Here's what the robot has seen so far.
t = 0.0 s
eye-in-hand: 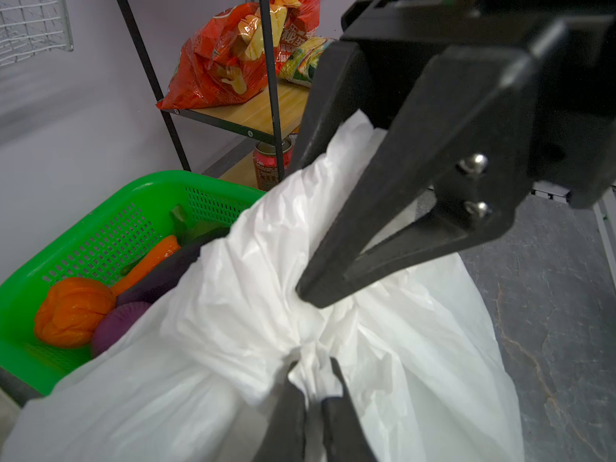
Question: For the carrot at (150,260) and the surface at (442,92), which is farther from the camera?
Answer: The carrot at (150,260)

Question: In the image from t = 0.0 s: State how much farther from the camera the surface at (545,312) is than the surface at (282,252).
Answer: 25.6 cm

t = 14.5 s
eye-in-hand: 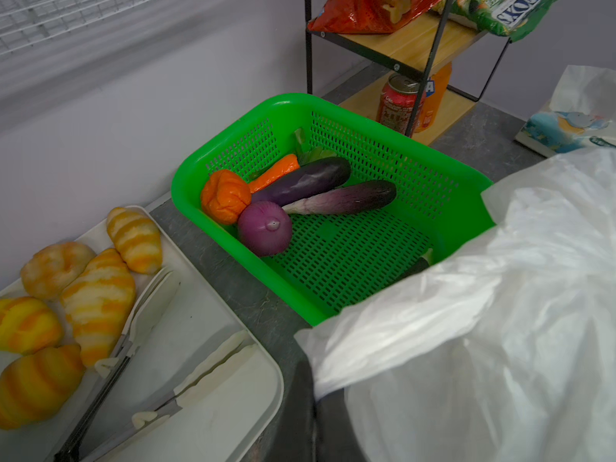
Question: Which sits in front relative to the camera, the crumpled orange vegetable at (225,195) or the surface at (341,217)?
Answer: The crumpled orange vegetable at (225,195)

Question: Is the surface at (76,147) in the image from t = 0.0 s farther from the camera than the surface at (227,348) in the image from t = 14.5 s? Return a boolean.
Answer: True

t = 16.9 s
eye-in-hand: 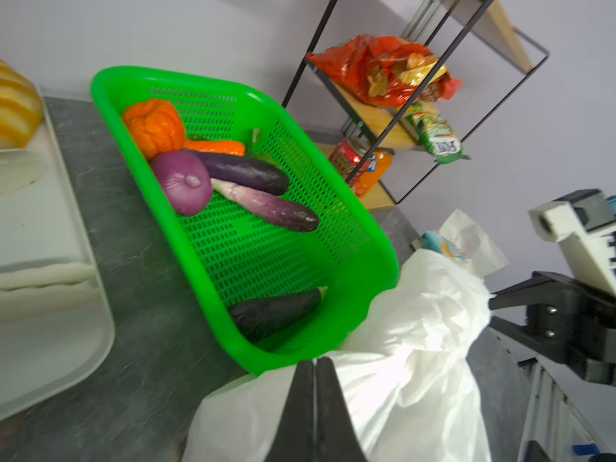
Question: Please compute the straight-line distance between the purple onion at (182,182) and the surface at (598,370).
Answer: 41.9 cm

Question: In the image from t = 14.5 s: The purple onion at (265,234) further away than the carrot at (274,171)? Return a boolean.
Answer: False

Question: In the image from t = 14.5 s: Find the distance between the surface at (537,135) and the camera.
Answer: 44.3 cm

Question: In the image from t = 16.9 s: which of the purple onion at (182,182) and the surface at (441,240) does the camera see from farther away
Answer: The surface at (441,240)

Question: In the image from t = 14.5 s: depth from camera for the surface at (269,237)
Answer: 33.5 cm

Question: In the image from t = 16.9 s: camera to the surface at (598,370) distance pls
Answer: 21.1 cm

